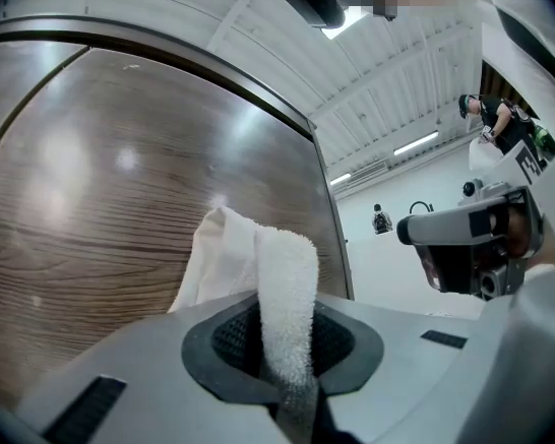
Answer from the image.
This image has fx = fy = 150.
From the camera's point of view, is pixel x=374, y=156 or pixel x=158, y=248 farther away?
Pixel x=374, y=156.
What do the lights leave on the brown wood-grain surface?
Soft, bright reflections
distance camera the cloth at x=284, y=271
About 2.9 inches.
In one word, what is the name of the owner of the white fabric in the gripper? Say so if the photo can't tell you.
Unknown
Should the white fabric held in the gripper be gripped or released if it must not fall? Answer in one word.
Gripped
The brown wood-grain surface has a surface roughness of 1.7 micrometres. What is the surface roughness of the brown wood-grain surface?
Its surface roughness is 1.7 micrometres.
